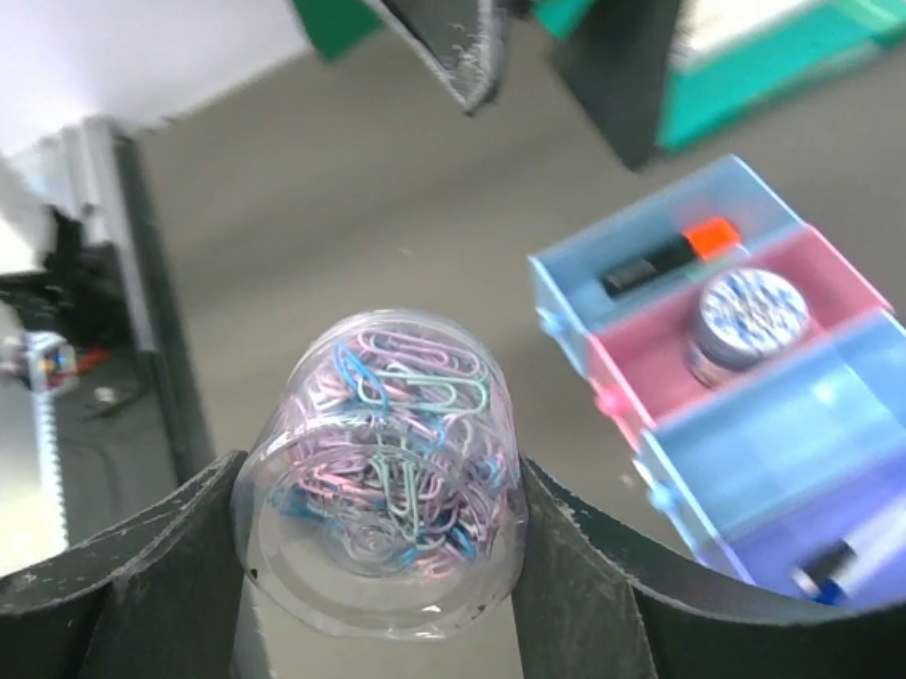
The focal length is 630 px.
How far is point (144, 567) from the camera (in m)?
0.082
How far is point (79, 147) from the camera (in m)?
0.752
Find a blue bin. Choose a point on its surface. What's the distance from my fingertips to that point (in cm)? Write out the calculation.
Where the fingertips would meet: pixel (378, 467), depth ≈ 14.9 cm
Blue bin: pixel (726, 189), depth ≈ 46.8 cm
Forward = object depth - fingertip depth = 46.8 - 14.9 = 31.9 cm
Right of the fingertips ≈ 25.4 cm
Down from the fingertips ≈ -16.6 cm
Distance = sqrt(forward^2 + right^2 + down^2) = sqrt(31.9^2 + 25.4^2 + (-16.6)^2) = 44.0 cm
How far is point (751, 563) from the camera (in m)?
0.411
